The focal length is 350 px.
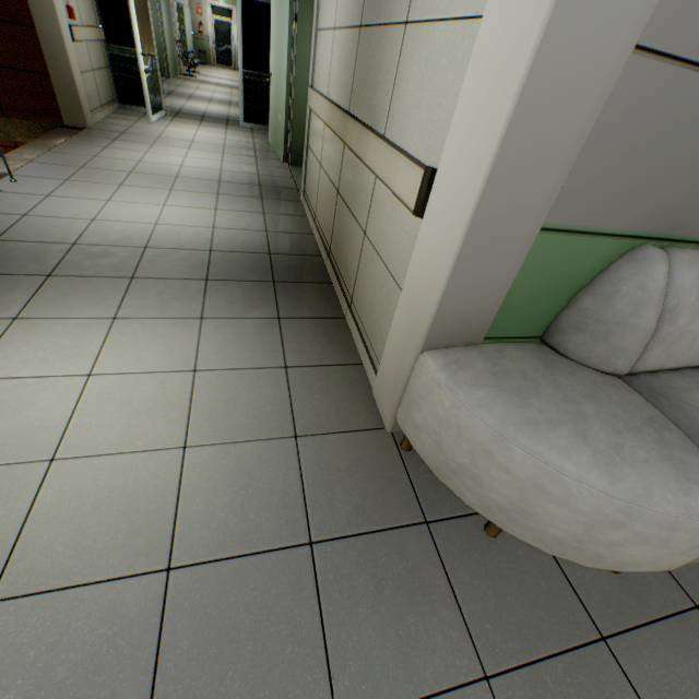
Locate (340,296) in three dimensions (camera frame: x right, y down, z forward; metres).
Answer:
(-0.07, -0.41, 2.72)

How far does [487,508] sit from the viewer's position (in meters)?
1.33

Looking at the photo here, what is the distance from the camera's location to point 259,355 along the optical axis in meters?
2.12

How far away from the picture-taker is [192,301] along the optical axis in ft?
7.95

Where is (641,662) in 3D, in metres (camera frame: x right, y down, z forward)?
(1.03, 1.11, 1.24)

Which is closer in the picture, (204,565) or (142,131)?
(204,565)

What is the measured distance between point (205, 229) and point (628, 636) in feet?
12.6

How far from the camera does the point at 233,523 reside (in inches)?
53.8

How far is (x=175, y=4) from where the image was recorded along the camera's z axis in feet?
43.6

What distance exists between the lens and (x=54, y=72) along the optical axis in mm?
4887

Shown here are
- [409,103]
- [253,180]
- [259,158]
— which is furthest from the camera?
[259,158]

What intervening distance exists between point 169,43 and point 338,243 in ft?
44.8

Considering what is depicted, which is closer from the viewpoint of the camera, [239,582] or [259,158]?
[239,582]

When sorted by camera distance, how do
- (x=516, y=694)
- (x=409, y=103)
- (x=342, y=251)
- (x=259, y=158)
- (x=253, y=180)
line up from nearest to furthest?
1. (x=516, y=694)
2. (x=409, y=103)
3. (x=342, y=251)
4. (x=253, y=180)
5. (x=259, y=158)

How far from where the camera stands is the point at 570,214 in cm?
124

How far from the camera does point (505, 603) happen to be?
4.30 ft

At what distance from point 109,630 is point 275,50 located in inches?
274

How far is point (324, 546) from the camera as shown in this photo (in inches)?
53.5

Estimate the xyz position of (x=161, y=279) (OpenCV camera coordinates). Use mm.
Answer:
(-1389, -519, 2576)

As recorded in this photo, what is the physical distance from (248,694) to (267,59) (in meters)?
8.96

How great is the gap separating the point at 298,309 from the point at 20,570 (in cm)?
188

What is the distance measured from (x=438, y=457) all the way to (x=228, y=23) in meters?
24.6

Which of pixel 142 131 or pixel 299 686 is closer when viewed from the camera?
pixel 299 686
